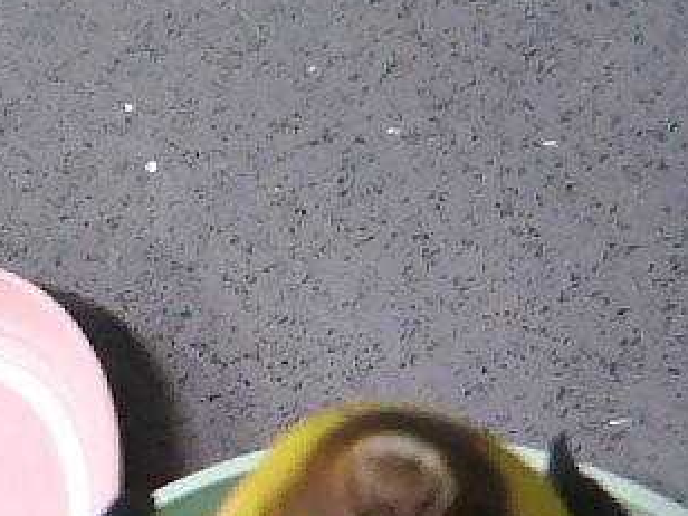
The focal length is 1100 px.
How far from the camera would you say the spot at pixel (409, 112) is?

37.1 centimeters.

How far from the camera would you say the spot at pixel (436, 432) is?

7.8 centimeters.

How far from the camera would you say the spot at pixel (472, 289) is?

32.6 centimeters.

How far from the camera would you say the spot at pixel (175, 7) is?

43.7 centimeters.

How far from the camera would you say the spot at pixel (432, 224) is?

34.3 centimeters.

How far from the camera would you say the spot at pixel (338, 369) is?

32.4 centimeters.

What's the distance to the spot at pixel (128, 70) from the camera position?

42.5 centimeters.

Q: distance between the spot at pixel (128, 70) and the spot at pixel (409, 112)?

12.0 centimeters.

